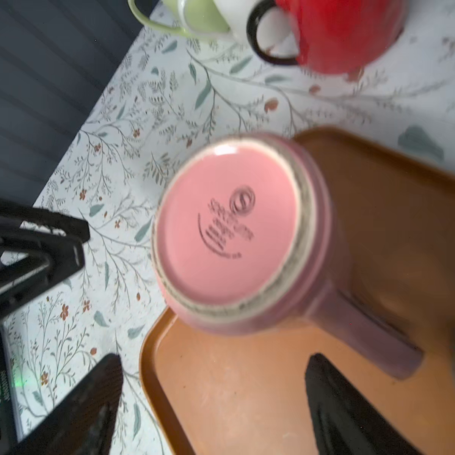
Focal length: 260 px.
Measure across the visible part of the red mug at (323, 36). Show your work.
Real size ≈ 12.1 cm
Endpoints: (247, 36), (397, 36)
Apparent size = 397 - 247 = 150 px
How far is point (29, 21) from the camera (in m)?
0.415
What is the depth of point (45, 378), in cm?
32.4
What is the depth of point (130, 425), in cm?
24.2
